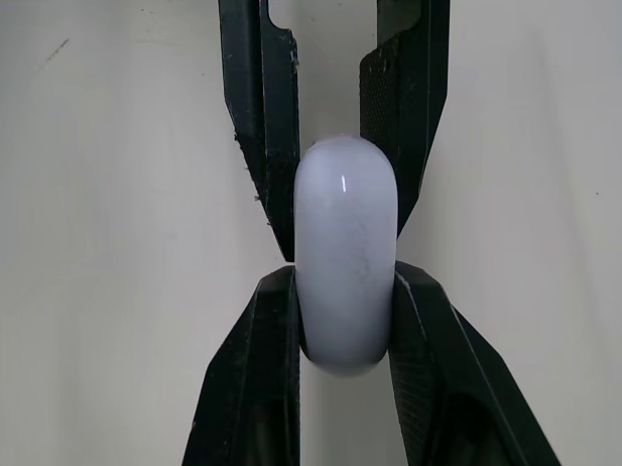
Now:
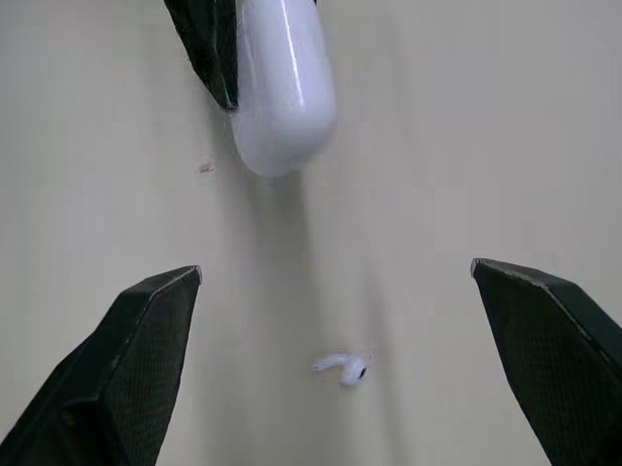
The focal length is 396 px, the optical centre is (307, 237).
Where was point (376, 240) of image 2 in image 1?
[490, 326]
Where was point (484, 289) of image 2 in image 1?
on the gripper
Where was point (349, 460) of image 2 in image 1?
out of view
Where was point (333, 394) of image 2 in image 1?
out of view
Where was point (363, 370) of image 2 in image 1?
out of view
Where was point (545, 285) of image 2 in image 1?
on the gripper
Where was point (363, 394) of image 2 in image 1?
out of view
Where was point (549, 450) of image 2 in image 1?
on the gripper
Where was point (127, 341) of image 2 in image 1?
on the gripper
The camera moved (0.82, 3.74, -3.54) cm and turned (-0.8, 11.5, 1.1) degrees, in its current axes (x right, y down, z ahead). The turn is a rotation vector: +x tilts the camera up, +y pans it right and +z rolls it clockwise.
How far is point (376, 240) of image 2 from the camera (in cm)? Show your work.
Same point in image 1: (490, 326)
Lens distortion: small
With the camera's turn undone = (490, 326) rotated by (0.8, -11.5, -1.1) degrees = (402, 312)
Parallax in y = 312 - 240 = 72 px
Pixels from centre = 312 - 237 = 75 px
Depth = (focal length · move down - pixels from centre · move ahead) / parallax = (396 · 3.74 - 75 · (-3.54)) / 72 = (1481.04 - (-265.5)) / 72 = 1746.54 / 72 = 24.3 cm
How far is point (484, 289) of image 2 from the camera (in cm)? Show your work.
Same point in image 1: it moves with the camera, so can't triangulate
Depth ≈ 9.8 cm
